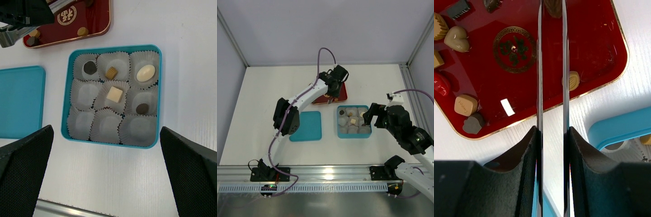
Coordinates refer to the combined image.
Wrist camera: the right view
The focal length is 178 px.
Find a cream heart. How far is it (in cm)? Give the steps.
Position in the image: (457, 40)
Opposite edges: (453, 49), (464, 29)
Span in the image = √((464 - 453)² + (49 - 29)²) = 23 px
Actual span ≈ 2.7 cm
Distance from the camera = focal length × actual span / span in the image = 178 × 2.7 / 23 = 20.9 cm
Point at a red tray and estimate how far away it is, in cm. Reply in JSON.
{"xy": [602, 54], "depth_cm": 21.2}
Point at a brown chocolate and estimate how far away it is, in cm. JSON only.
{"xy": [553, 7], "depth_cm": 18.7}
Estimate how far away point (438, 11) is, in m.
0.20
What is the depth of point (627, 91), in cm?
22.7
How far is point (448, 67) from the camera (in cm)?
22.7
